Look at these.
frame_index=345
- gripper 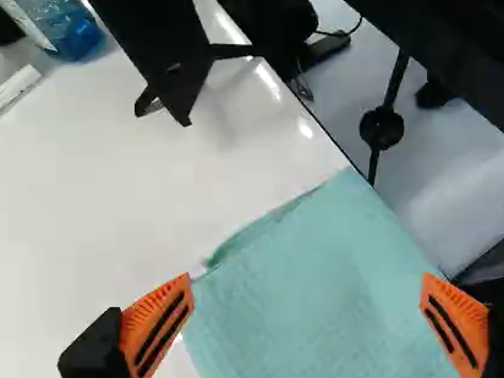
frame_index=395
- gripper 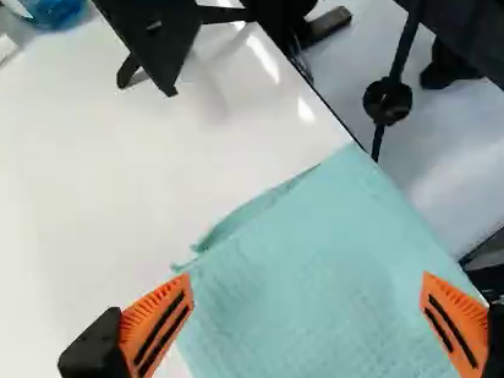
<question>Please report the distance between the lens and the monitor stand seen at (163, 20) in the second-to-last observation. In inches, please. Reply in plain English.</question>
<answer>Depth: 8.8 inches.</answer>
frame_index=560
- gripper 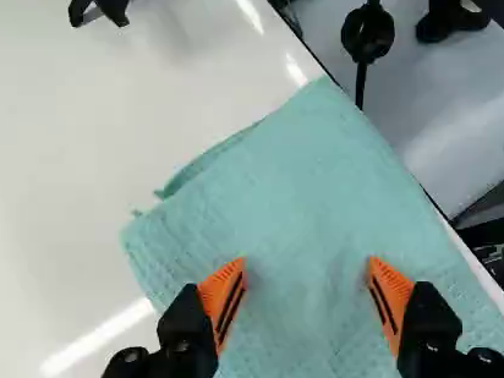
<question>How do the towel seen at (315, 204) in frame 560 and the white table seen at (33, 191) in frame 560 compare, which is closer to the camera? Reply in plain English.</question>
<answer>The closer one is the towel.</answer>
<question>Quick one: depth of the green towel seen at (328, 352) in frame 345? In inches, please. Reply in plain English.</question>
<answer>The depth is 7.8 inches.</answer>
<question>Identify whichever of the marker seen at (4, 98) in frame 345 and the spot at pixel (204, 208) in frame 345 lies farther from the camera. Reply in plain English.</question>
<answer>The marker seen at (4, 98) in frame 345 is further.</answer>
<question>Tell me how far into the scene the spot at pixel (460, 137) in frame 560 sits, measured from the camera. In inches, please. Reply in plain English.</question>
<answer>About 36.6 inches.</answer>
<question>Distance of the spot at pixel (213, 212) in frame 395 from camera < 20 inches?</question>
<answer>yes</answer>
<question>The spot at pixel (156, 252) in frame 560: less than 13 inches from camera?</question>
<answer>yes</answer>
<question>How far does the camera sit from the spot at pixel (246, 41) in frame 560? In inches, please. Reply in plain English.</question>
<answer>The camera is 10.2 inches from the spot at pixel (246, 41) in frame 560.</answer>
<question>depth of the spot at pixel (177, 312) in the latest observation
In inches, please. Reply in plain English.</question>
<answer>Around 5.0 inches.</answer>
